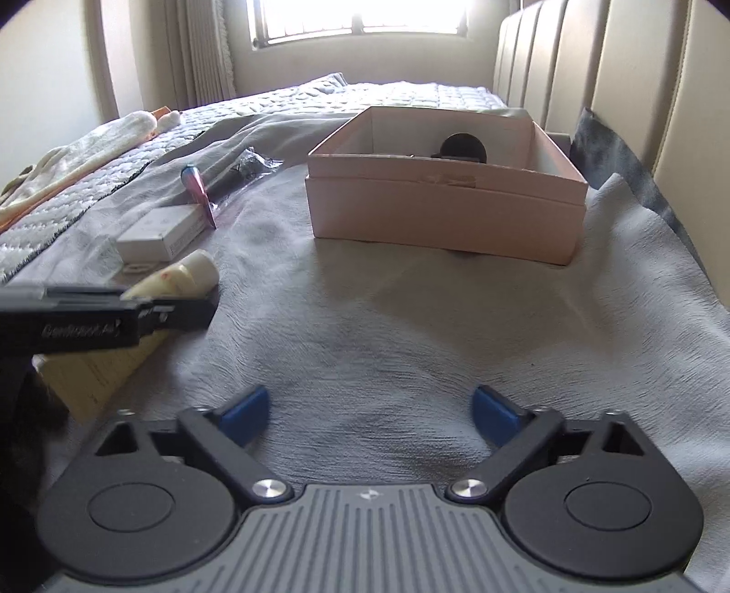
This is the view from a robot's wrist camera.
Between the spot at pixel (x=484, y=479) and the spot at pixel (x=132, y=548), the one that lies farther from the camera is the spot at pixel (x=484, y=479).
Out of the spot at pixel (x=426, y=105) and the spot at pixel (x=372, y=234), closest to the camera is the spot at pixel (x=372, y=234).
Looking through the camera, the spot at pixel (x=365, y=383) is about 0.154 metres away.
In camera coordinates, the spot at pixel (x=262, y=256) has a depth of 0.242 metres.
